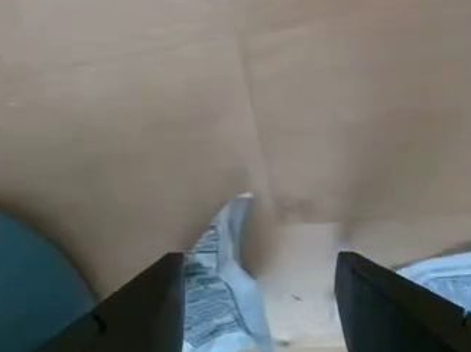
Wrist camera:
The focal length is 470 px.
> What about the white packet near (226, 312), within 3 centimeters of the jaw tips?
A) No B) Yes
B
